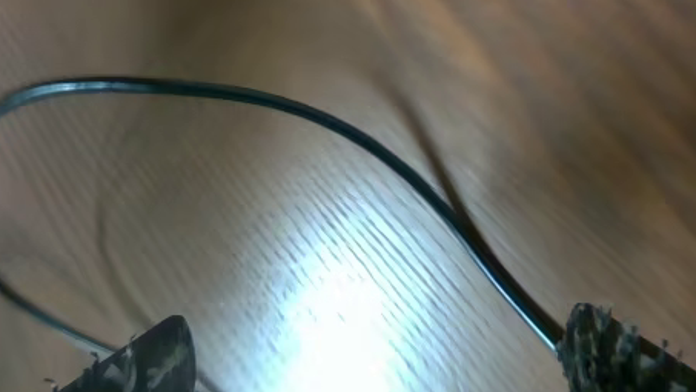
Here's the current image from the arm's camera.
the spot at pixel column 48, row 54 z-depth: 241 millimetres
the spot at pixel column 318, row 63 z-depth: 186 millimetres
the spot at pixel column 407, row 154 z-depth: 175 millimetres
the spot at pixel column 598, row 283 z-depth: 154 millimetres
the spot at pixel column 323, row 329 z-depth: 194 millimetres
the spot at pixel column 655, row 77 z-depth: 143 millimetres
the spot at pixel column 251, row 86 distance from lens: 198 millimetres
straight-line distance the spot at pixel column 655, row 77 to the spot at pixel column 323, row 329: 142 millimetres
